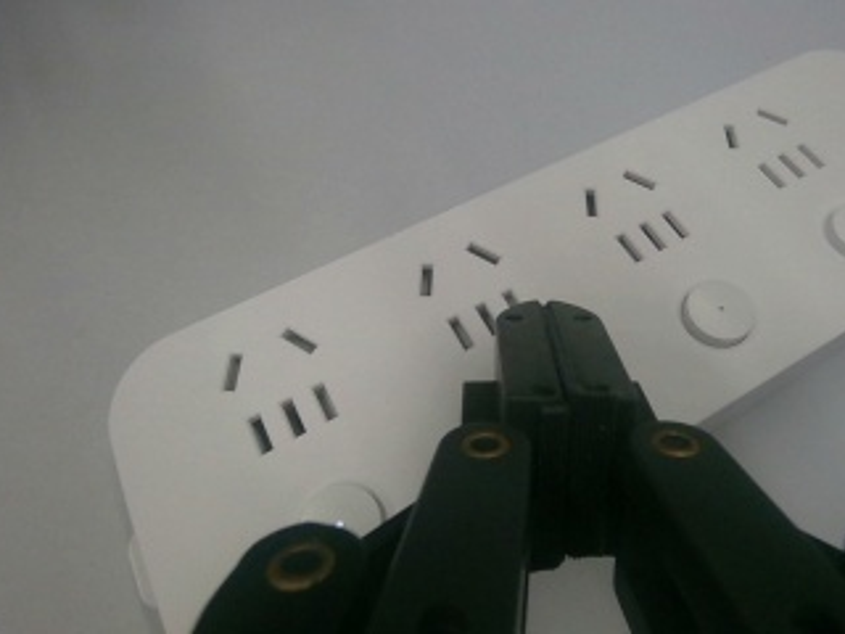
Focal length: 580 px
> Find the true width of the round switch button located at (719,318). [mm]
14 millimeters
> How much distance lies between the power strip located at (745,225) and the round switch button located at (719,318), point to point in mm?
27 millimeters
